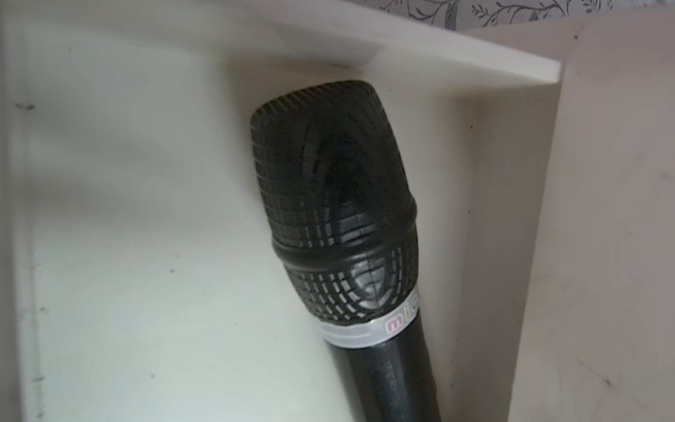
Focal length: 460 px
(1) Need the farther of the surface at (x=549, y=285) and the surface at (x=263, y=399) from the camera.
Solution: the surface at (x=263, y=399)
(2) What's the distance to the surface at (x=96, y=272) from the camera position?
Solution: about 4.8 inches
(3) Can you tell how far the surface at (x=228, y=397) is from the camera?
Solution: about 5.6 inches
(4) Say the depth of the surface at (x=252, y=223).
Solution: about 5.4 inches
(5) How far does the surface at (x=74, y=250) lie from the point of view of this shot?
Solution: about 4.7 inches
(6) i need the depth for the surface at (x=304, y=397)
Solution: about 6.0 inches
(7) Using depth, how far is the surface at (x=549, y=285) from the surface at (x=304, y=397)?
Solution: about 3.4 inches
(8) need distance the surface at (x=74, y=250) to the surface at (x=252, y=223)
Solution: about 1.6 inches
